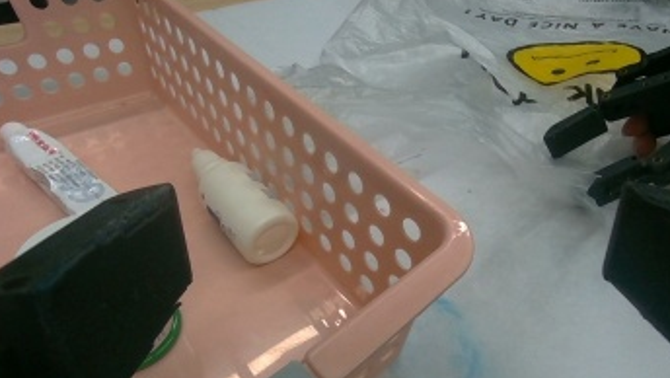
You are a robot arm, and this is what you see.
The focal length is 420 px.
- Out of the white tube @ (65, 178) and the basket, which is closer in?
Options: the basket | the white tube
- the white tube
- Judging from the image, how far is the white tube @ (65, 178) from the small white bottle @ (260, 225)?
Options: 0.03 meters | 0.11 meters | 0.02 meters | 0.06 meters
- 0.11 meters
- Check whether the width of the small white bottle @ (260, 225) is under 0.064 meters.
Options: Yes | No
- Yes
